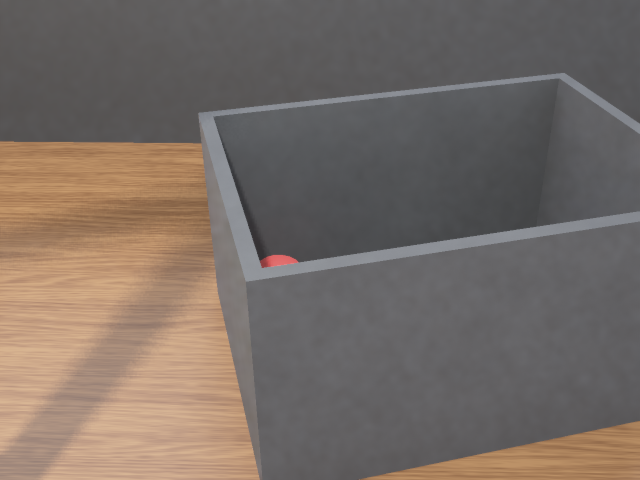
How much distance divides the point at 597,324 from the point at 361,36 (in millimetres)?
776

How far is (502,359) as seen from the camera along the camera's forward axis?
617mm

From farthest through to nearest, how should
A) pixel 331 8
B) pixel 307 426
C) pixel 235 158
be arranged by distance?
pixel 331 8
pixel 235 158
pixel 307 426

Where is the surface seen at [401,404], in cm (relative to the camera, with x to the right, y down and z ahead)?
(6.5, 13.2, 61.6)

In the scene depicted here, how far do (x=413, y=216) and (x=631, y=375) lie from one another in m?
0.303

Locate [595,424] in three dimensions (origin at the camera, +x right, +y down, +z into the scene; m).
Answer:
(0.247, 0.165, 0.690)

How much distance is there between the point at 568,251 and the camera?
574 millimetres

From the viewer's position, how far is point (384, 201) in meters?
0.857

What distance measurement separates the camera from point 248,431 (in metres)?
0.701

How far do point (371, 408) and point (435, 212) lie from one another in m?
0.330

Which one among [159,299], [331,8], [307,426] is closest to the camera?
[307,426]

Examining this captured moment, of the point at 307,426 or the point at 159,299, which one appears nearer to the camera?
the point at 307,426

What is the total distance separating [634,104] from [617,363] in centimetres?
78.1

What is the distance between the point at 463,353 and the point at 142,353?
0.354 m

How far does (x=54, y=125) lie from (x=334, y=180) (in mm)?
758

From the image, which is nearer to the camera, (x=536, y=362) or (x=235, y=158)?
(x=536, y=362)

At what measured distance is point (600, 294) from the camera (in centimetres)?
60.6

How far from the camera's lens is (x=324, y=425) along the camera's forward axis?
60.8cm

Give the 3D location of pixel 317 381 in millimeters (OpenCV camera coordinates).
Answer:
(-2, 107, 582)

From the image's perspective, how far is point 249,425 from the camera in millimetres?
682

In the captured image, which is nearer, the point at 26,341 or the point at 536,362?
the point at 536,362

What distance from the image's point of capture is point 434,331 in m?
0.584

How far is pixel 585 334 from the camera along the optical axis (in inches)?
24.62
